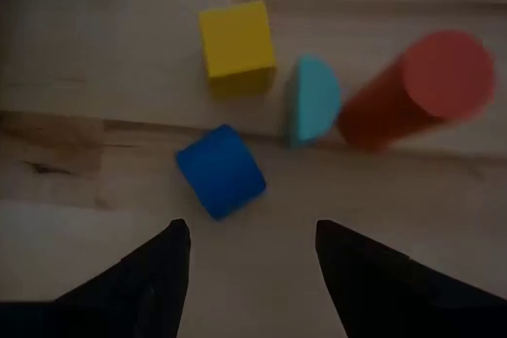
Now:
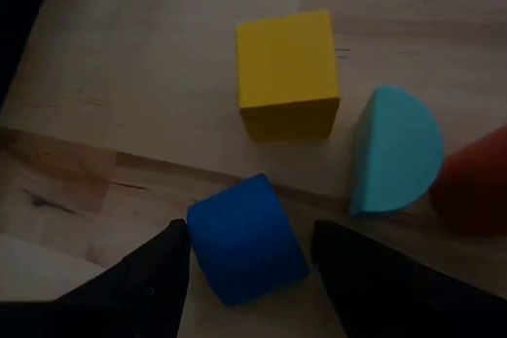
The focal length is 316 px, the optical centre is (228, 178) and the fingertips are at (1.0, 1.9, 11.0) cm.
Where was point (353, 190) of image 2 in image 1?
[290, 130]
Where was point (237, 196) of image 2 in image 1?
[212, 144]
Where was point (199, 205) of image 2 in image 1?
[183, 153]
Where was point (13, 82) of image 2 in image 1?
out of view
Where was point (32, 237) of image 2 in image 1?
[41, 199]
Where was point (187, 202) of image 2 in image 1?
[171, 153]
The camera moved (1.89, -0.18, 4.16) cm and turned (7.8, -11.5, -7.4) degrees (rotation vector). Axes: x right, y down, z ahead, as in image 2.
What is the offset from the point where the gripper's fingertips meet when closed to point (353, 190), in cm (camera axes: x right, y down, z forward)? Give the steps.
Match in image 1: (290, 130)
Lens distortion: small
Corrected for the turn = (290, 130) rotated by (-7.8, 11.5, 7.4) degrees = (362, 185)
Shift in x = 362 - 353 = 9 px, too small to triangulate
Depth: about 9.8 cm
Right of the camera = (x - centre x) * depth / focal length = (353 - 228) * 9.8 / 316 = 3.9 cm
Down from the camera = (y - centre y) * depth / focal length = (190 - 178) * 9.8 / 316 = 0.4 cm
From the fingertips = (right, down, depth) - fingertips = (3.9, 0.4, 9.8) - (1.0, 1.9, 11.0) = (2.9, -1.5, -1.2) cm
Would closing now pinch that exact spot? no
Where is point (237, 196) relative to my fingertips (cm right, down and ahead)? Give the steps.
Match in image 1: (212, 144)
Lens distortion: small
Corrected for the turn = (212, 144) rotated by (-7.8, 11.5, 7.4) degrees = (277, 189)
Shift in x = 277 - 237 = 40 px
Pixels from centre = 277 - 228 = 49 px
Depth = (focal length * move right - pixels from centre * move ahead) / shift = (316 * 1.89 - 49 * 4.16) / 40 = (597.24 - 203.84) / 40 = 393.4 / 40 = 9.8 cm
Right of the camera = (x - centre x) * depth / focal length = (237 - 228) * 9.8 / 316 = 0.3 cm
Down from the camera = (y - centre y) * depth / focal length = (196 - 178) * 9.8 / 316 = 0.6 cm
From the fingertips = (right, down, depth) - fingertips = (0.3, 0.6, 9.8) - (1.0, 1.9, 11.0) = (-0.7, -1.3, -1.2) cm
Would closing now pinch that exact spot? maybe
